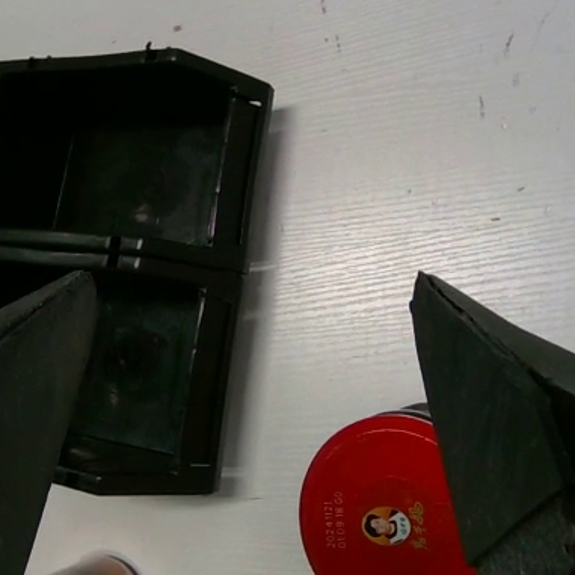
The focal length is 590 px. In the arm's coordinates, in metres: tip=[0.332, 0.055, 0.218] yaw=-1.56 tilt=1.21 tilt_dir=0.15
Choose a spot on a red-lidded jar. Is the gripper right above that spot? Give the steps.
Red-lidded jar: at (376, 515)
Going straight down, the gripper lands at: (392, 353)
Error right in the picture: about 0.015 m (as if seen from straight overhead; perspective puts the point's pixel left of the landing spot)
Error up in the picture: about -0.062 m
Picture right, in the arm's axes = (cos(yaw), sin(yaw)) = (cos(-1.56), sin(-1.56)) = (0.011, -1.000)
Picture up, in the arm's axes = (-sin(yaw), cos(yaw)) = (1.000, 0.011)
Move = error right * picture right + error up * picture up = 0.015 * (0.011, -1.000) + (-0.062) * (1.000, 0.011) = (-0.062, -0.016) m
Target = tip + move = (0.332, 0.055) + (-0.062, -0.016) = (0.270, 0.039) m
Length of the move = sqrt((-0.062)^2 + (-0.016)^2) = 0.064 m
Lined up (within 0.02 m)? 0.064 >= 0.02, so no
